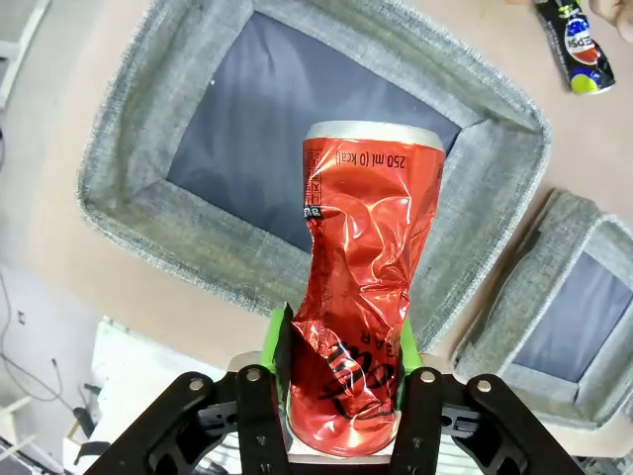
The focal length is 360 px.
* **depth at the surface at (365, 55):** 26 centimetres
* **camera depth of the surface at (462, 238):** 28 centimetres
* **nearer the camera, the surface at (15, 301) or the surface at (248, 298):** The surface at (248, 298)
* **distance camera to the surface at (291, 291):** 29 centimetres
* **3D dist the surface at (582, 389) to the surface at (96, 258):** 63 centimetres
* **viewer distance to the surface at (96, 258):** 31 centimetres
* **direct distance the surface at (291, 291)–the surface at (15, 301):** 162 centimetres
